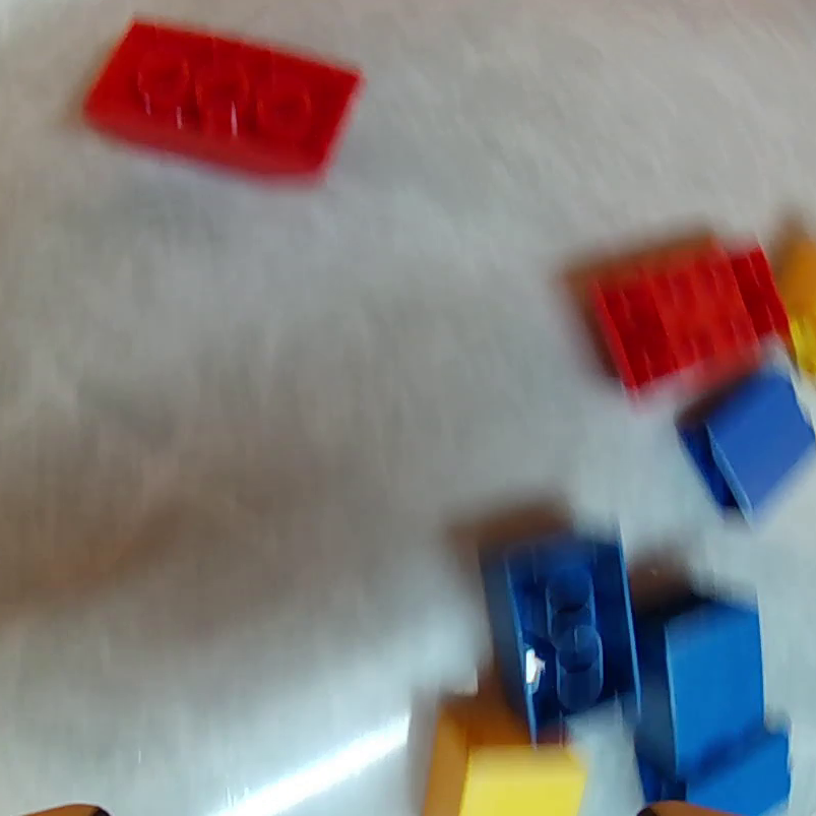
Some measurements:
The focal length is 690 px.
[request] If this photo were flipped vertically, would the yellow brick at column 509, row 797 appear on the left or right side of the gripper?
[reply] right
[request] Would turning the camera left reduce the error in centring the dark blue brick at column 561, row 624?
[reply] no
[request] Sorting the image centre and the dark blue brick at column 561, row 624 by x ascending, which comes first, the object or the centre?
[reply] the centre
